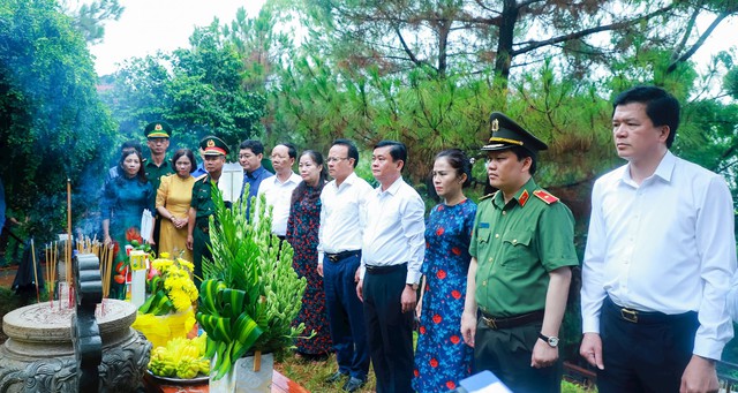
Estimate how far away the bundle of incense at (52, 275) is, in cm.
217.6
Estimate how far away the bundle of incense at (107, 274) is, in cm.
253.5
